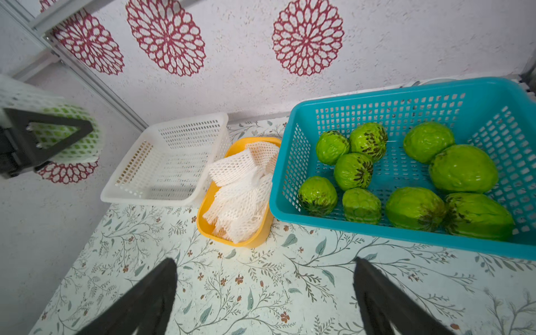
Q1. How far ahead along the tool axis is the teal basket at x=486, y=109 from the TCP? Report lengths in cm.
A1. Around 25.4 centimeters forward.

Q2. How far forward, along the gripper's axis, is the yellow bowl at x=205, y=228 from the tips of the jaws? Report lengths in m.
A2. Roughly 0.236 meters.

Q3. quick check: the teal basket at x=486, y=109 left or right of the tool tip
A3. Pretty sure it's right.

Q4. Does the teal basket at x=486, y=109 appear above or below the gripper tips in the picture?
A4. In the picture, the teal basket at x=486, y=109 is above the gripper tips.

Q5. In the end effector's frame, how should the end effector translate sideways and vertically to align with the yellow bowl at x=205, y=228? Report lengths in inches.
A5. To line the gripper up with the yellow bowl at x=205, y=228 in its own frame, it should move 5.1 inches left and 8.0 inches down.

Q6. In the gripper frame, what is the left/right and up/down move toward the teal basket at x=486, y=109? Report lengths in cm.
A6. It's 36.3 centimeters right and 2.5 centimeters up in the gripper's frame.

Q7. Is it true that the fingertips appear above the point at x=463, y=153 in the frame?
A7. No.

